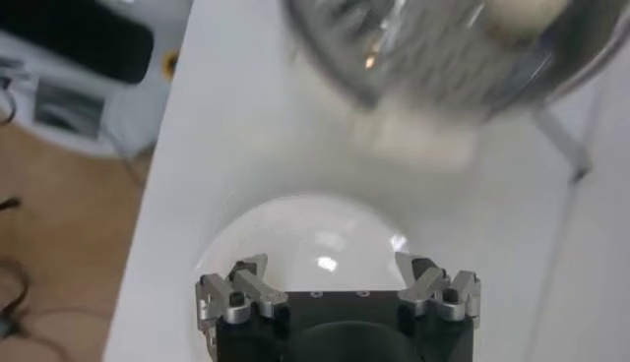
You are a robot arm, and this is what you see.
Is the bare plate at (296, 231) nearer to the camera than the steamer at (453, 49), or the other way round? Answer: the steamer
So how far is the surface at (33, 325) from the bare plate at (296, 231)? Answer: around 120.2 cm
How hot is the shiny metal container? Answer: I can't tell its temperature from a photo.
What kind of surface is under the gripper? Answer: It is a smooth white tabletop.
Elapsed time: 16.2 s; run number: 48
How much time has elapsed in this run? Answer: The elapsed time is 16.2 s.
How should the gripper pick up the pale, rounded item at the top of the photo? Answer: Gently, without squeezing hard
